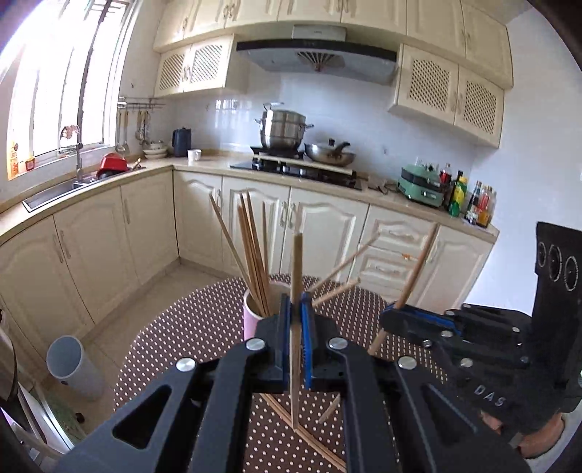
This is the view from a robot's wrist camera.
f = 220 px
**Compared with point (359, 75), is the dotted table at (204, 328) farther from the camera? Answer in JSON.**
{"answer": false}

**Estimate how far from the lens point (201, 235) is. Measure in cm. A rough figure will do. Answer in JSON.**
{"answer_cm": 160}

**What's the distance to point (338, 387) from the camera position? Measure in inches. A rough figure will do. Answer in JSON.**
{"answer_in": 3}

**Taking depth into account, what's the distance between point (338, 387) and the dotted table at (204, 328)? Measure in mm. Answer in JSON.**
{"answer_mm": 409}

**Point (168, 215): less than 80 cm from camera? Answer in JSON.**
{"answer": false}

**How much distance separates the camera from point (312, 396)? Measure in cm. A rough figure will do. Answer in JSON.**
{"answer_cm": 31}

